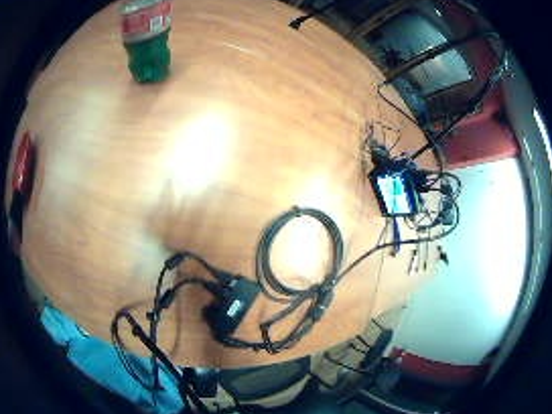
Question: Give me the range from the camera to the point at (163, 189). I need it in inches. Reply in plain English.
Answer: The estimated depth of the point at (163, 189) from the camera is 6.3 in.

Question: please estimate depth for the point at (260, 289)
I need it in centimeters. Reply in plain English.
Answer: The distance between the lens and the point at (260, 289) is 18.3 cm.

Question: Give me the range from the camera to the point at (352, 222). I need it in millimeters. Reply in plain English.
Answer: The depth of the point at (352, 222) is 239 mm.

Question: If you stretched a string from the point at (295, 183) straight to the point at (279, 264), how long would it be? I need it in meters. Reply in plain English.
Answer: Going straight from the point at (295, 183) to the point at (279, 264) covers 0.114 m.

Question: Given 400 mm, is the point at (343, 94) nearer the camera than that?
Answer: Yes.

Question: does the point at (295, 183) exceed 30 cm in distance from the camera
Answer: No.

